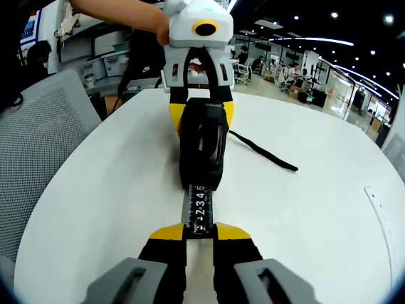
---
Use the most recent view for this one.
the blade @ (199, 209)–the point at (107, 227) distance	0.097 m
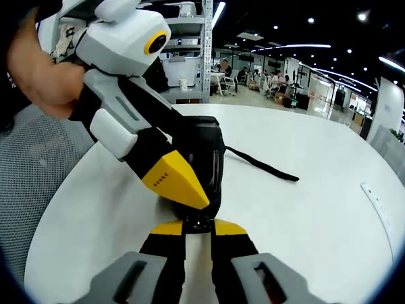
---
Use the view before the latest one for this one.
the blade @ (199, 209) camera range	0.129 m
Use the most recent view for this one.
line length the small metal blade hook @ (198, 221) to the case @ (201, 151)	0.062 m
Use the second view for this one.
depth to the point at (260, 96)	4.391 m
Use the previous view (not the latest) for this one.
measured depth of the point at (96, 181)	0.157 m
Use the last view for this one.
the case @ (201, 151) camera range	0.105 m
